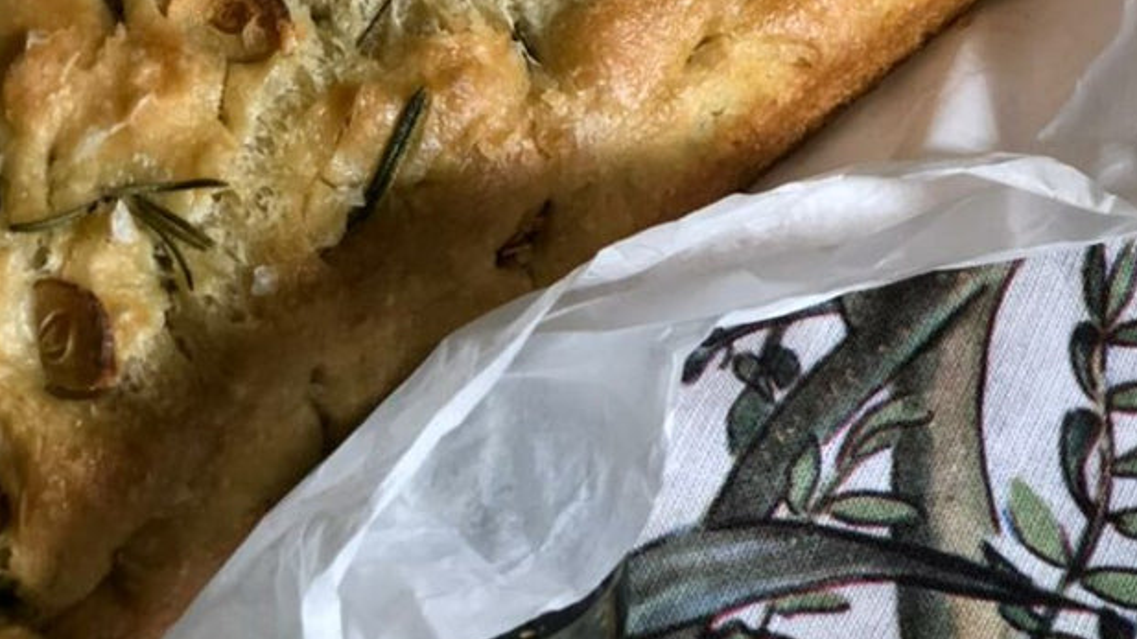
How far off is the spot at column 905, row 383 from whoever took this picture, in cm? Looks like 47.0 cm.
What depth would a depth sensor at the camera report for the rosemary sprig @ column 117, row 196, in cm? Somewhere near 40.1 cm.
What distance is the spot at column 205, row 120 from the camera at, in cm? Its depth is about 40.8 cm.
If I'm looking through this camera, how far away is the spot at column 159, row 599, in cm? It's 40.1 cm away.
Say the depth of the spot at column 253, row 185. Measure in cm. I'd say 40.8 cm.
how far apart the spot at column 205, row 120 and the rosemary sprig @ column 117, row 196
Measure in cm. 1.6 cm
